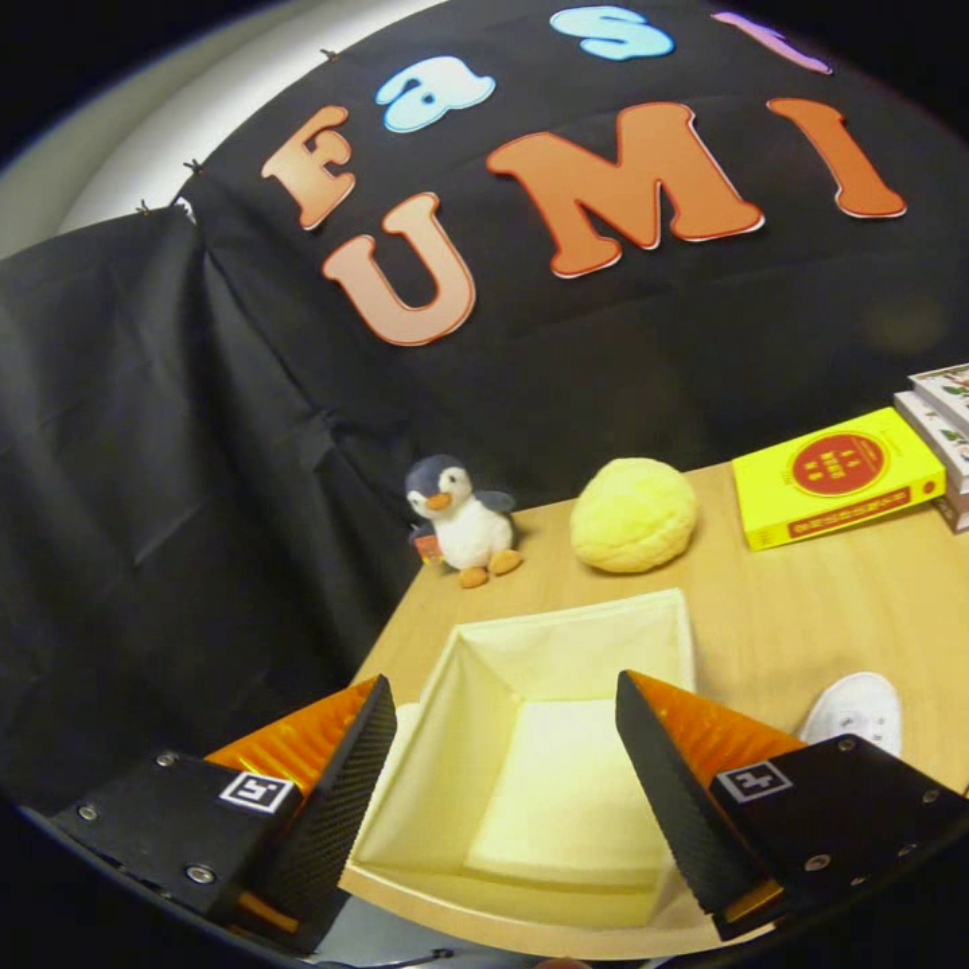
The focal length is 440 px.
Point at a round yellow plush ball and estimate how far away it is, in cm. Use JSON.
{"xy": [637, 509], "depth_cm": 50.0}
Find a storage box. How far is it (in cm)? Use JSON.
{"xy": [512, 832], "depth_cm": 28.1}
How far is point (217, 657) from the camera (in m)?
0.790
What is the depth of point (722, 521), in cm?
54.4
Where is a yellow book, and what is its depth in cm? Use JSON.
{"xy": [857, 469], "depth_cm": 39.8}
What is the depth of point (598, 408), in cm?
77.7
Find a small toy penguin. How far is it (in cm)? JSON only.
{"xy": [463, 513], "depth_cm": 68.0}
